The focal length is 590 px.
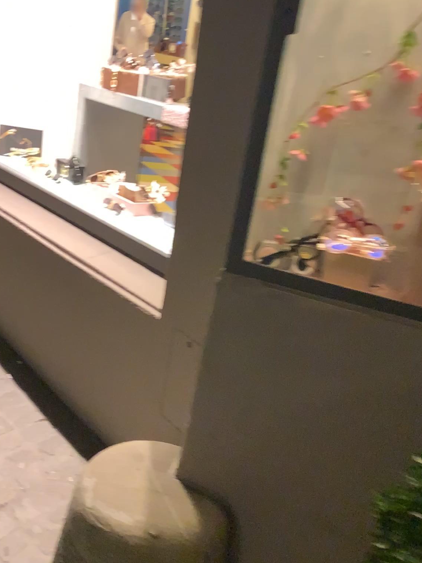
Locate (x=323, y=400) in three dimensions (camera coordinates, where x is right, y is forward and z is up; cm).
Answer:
(23, 118, -24)

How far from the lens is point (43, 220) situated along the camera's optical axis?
2.31 m

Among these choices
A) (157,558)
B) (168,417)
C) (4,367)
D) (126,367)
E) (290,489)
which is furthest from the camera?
(4,367)

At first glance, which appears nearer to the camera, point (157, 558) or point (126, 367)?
point (157, 558)

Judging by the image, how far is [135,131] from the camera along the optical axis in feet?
9.31

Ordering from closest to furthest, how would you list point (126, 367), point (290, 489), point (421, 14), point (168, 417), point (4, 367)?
point (421, 14)
point (290, 489)
point (168, 417)
point (126, 367)
point (4, 367)

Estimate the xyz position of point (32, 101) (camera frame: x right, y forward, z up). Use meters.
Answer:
(-0.90, 2.95, 0.91)

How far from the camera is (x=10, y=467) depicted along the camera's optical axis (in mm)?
1796

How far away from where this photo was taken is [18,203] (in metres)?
2.45

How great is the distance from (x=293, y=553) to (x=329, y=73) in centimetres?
101

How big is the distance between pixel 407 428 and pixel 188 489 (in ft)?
1.62

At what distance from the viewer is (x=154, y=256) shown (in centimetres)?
189

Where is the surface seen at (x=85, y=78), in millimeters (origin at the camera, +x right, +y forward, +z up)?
(-658, 3074, 1059)

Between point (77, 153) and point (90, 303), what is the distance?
1.34 meters

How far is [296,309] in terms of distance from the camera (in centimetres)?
115

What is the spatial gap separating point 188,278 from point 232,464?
506mm

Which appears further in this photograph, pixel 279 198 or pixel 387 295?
pixel 279 198

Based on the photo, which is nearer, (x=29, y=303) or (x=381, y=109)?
(x=381, y=109)

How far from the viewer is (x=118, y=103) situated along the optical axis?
261cm

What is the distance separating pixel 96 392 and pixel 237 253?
3.03ft

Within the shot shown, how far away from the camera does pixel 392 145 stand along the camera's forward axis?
3.82 feet

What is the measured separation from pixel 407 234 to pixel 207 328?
0.44 metres

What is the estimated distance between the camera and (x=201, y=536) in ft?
4.00
